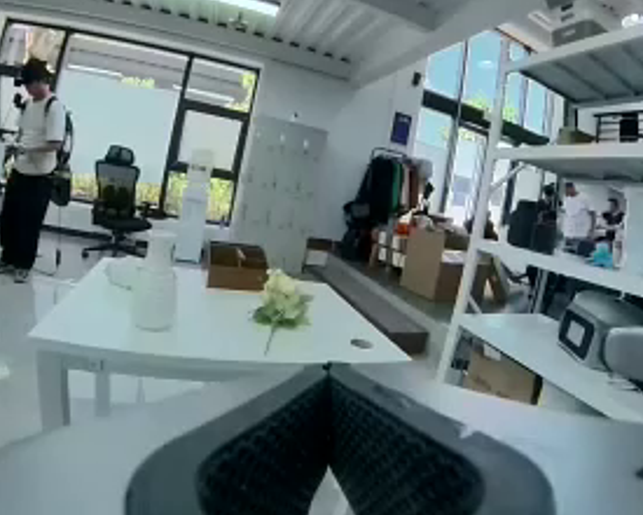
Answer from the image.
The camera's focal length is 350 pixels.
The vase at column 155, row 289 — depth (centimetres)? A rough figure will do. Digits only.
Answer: 68
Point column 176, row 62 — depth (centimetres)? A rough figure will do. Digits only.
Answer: 379
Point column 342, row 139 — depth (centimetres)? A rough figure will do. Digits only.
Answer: 446
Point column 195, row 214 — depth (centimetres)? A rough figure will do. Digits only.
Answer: 370
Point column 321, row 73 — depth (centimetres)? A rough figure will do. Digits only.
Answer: 418
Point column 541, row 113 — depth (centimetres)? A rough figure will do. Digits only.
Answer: 583
